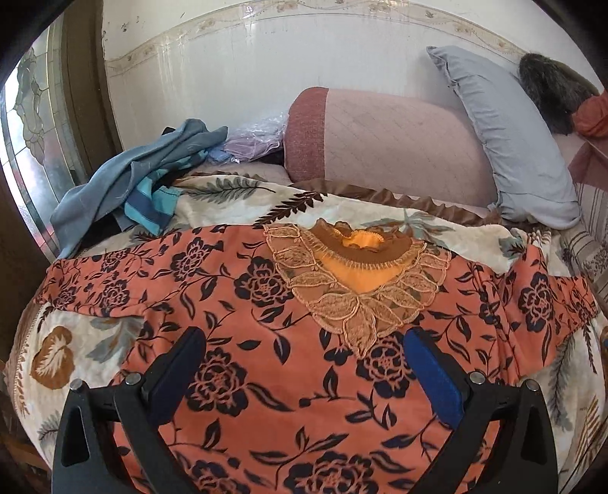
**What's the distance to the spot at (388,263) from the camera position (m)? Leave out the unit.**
0.309

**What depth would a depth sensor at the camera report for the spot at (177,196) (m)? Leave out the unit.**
0.432

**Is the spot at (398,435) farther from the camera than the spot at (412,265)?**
No.

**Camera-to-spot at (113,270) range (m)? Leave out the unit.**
0.311

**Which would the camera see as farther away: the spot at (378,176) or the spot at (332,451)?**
spot at (378,176)

